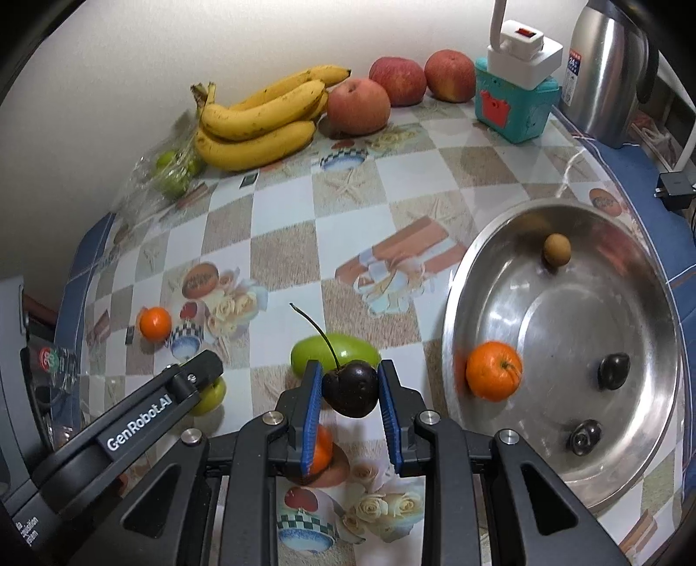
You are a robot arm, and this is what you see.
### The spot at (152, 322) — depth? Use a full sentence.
The spot at (152, 322) is at a depth of 20.6 centimetres.

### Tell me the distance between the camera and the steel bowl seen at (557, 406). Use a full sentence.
The steel bowl seen at (557, 406) is at a depth of 13.2 centimetres.

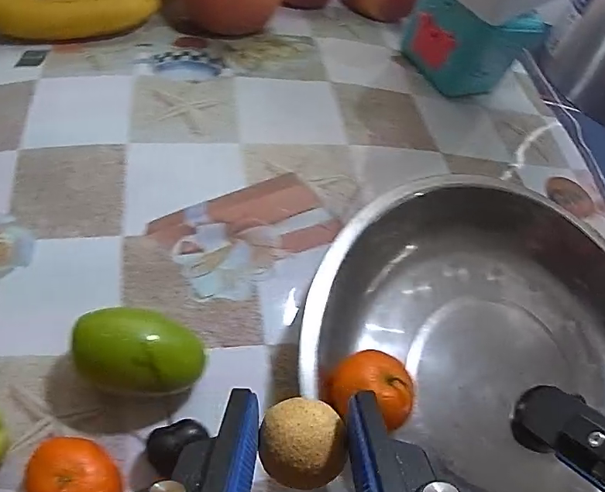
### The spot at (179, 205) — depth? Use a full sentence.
The spot at (179, 205) is at a depth of 24.0 centimetres.

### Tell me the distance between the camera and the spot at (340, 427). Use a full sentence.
The spot at (340, 427) is at a depth of 11.3 centimetres.

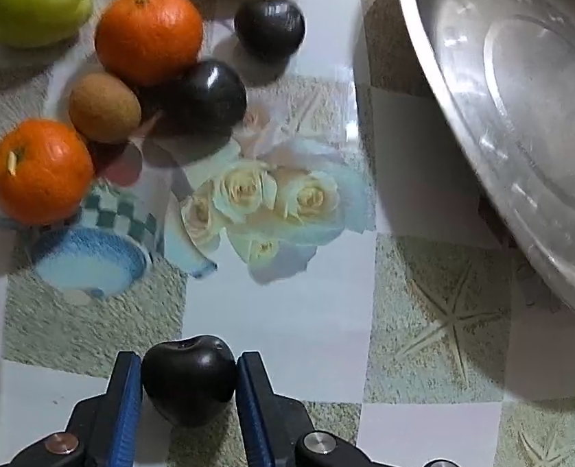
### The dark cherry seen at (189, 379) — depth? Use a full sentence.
The dark cherry seen at (189, 379) is at a depth of 10.5 centimetres.

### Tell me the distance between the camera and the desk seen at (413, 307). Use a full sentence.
The desk seen at (413, 307) is at a depth of 14.9 centimetres.

